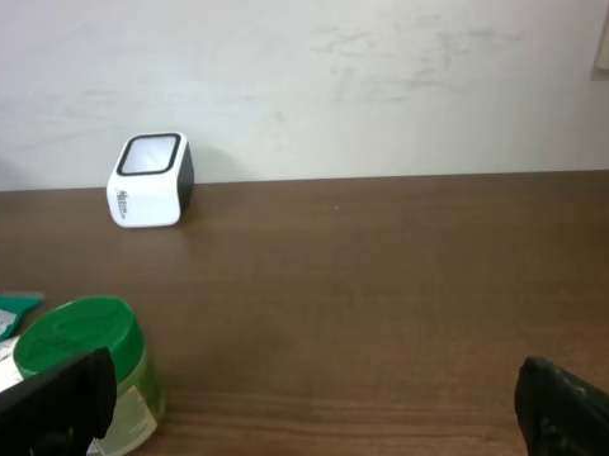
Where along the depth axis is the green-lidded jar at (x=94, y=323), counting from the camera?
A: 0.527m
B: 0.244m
B
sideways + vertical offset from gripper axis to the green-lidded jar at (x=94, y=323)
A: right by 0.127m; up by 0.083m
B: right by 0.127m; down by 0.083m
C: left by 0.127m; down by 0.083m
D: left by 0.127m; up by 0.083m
C
